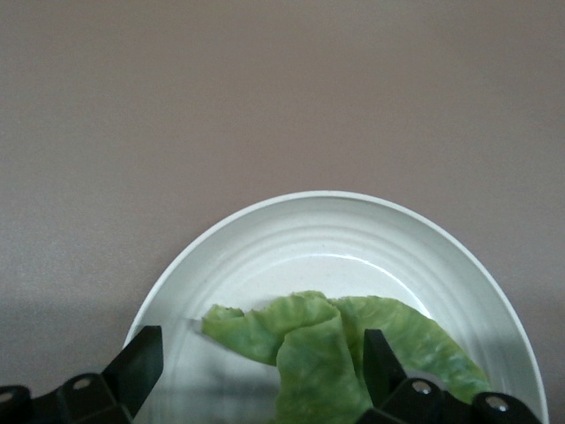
Query: Using the plate at [338, 243] as the origin, is the lettuce at [306, 335] up or down along the image's vertical axis?
Result: down
Query: Should the gripper move to the right or to the left in order to line up with the plate at [338, 243]?
Result: right
Query: Should the robot move its gripper left or right to get away from the lettuce at [306, 335]?
Result: left
Query: Would the fingertips undershoot the plate at [338, 243] if the gripper advanced 1.9 cm?
Result: yes
